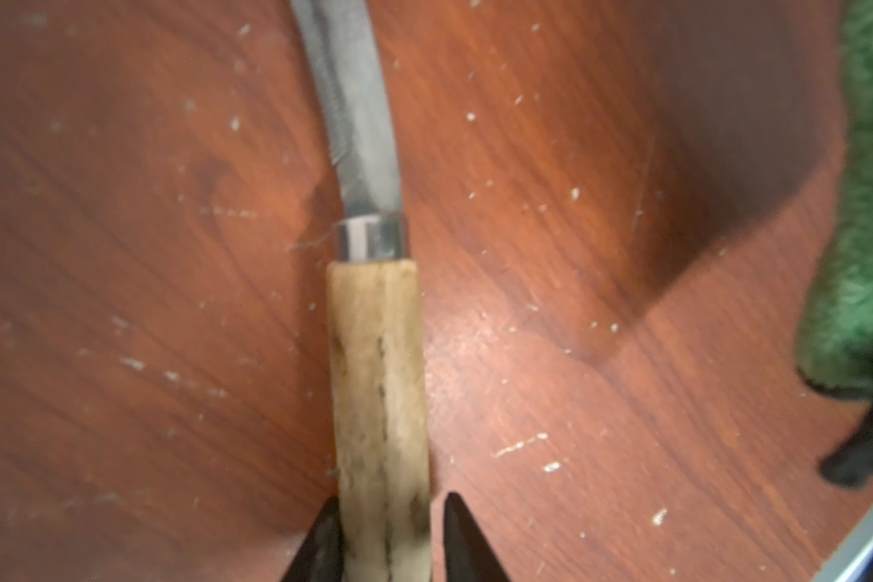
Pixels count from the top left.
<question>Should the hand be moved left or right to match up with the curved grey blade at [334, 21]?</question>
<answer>Left</answer>
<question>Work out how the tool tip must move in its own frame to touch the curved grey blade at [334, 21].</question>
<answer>0.5 in left, 4.2 in up and 1.1 in forward</answer>
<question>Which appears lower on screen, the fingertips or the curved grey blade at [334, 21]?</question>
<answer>The fingertips</answer>
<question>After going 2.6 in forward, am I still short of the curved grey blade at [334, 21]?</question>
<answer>No</answer>
